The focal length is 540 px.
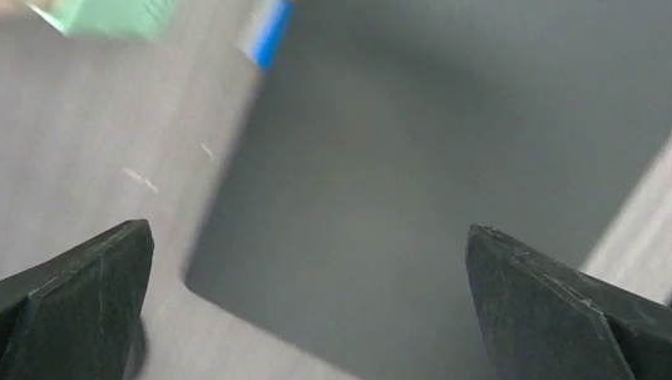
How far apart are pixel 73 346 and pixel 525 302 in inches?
3.45

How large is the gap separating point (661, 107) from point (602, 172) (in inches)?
1.74

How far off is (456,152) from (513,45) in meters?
0.07

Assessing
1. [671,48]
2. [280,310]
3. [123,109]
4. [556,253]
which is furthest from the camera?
[123,109]

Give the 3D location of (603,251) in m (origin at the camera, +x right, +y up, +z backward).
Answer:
(0.153, -0.035, -0.318)

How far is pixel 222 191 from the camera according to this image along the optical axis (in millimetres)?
346

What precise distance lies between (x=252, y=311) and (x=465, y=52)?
0.21 meters

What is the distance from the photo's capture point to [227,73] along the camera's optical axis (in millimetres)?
360

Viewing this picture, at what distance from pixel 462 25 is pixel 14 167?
367 millimetres

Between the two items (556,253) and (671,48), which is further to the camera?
(556,253)

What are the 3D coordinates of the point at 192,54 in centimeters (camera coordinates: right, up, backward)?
(-9.9, 9.3, -36.5)

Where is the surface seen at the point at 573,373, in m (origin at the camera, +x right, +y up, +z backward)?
(0.038, -0.030, -0.091)

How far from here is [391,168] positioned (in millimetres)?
324

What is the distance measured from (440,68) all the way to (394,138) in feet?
0.16

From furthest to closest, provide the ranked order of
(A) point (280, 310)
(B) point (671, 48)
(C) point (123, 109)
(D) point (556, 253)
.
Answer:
(C) point (123, 109) > (A) point (280, 310) > (D) point (556, 253) > (B) point (671, 48)

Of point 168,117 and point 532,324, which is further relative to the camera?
point 168,117

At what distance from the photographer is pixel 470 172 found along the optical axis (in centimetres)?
31.6

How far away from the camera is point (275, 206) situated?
344 millimetres

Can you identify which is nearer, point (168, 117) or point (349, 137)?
point (349, 137)

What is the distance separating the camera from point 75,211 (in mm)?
422

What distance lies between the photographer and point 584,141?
11.79 inches

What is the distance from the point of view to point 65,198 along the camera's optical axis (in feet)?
1.39

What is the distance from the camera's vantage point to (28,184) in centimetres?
43.1
